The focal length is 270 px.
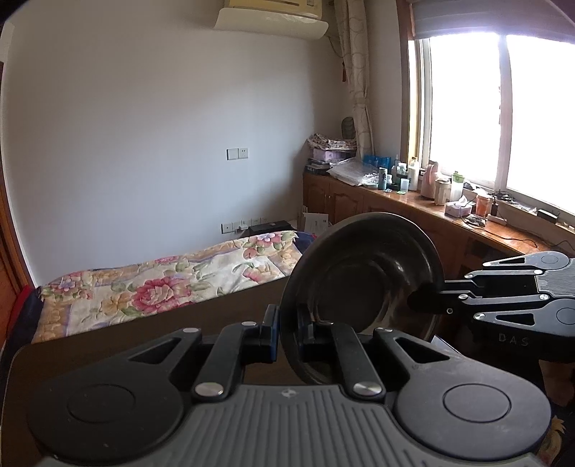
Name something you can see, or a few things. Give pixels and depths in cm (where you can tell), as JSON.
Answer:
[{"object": "floral cover", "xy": [162, 283], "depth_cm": 107.2}, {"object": "dark table", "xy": [144, 334], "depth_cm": 34.3}, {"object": "wooden cabinet", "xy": [388, 208]}, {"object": "shiny steel bowl", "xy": [363, 283], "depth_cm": 19.3}]

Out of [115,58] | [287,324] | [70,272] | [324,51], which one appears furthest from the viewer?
[324,51]

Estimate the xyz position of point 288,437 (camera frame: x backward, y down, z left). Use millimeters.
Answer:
(-46, 39, 0)

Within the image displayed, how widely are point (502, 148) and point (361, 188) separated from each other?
97.5 cm

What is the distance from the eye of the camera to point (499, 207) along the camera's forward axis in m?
1.110

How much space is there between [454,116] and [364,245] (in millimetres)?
1842

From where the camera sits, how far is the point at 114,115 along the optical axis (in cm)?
135.8

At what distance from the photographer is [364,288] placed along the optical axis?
0.634 feet

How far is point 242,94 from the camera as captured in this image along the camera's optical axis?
1728 mm

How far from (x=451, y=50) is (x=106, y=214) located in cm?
271.4

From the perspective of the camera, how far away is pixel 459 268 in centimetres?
112.1

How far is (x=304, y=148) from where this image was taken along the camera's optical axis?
7.028 feet

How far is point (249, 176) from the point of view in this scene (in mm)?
2028

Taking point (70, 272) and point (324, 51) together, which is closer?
point (70, 272)

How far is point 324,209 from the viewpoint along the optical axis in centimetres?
207.2

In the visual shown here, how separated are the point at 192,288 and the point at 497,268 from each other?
1.073 m

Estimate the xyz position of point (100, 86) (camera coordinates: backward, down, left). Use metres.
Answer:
(-1.210, -1.109, 1.293)

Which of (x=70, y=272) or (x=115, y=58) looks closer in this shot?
(x=115, y=58)
